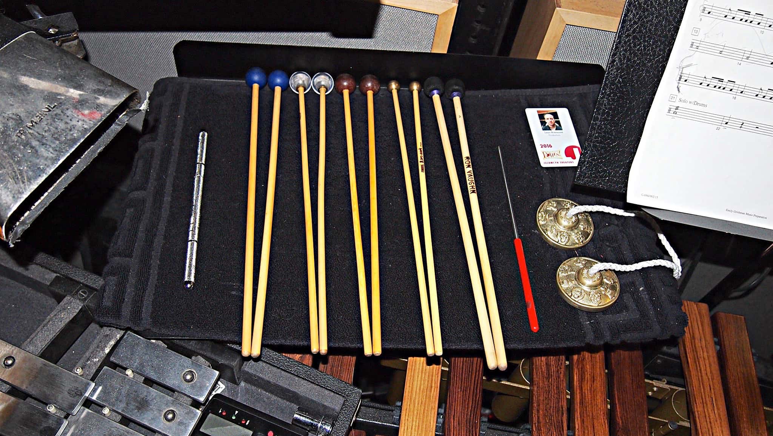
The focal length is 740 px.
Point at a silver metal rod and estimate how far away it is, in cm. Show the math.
Pixel: (195, 212)
Edge pixels: (188, 288), (202, 130)
Apparent size = √((202 - 188)² + (288 - 130)²) = 159 px
True size ≈ 20.3 cm
Distance = focal length · true size / apparent size = 740 · 20.3 / 159 = 94.5 cm
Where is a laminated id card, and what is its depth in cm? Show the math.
Pixel: (553, 136)
Edge pixels: (539, 107), (569, 166)
Apparent size = √((569 - 539)² + (166 - 107)²) = 66 px
True size ≈ 9.4 cm
Distance = focal length · true size / apparent size = 740 · 9.4 / 66 = 105.4 cm
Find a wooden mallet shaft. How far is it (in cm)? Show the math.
Pixel: (478, 223)
Edge pixels: (452, 79), (503, 369)
Apparent size = √((503 - 452)² + (369 - 79)²) = 294 px
True size ≈ 38.5 cm
Distance = focal length · true size / apparent size = 740 · 38.5 / 294 = 96.9 cm
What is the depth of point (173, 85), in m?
1.078
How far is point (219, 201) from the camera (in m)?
0.981
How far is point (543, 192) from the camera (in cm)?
102.2
